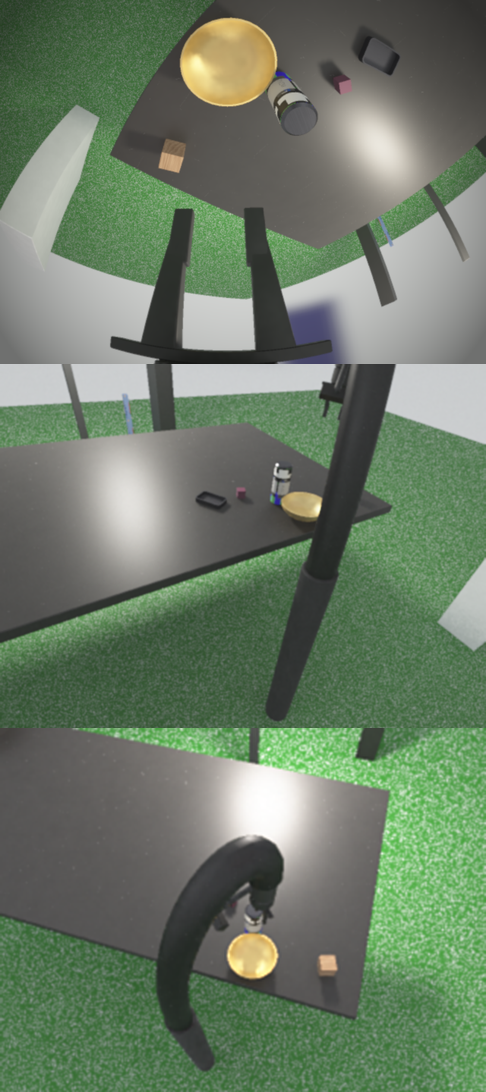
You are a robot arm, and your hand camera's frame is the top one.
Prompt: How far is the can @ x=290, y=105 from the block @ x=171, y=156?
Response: It comes to 254 mm.

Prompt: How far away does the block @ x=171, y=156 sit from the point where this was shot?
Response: About 394 mm from the camera.

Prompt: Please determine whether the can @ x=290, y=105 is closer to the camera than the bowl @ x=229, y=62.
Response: Yes

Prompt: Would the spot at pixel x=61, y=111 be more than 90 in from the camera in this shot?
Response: No

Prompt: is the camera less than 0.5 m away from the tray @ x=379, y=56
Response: Yes

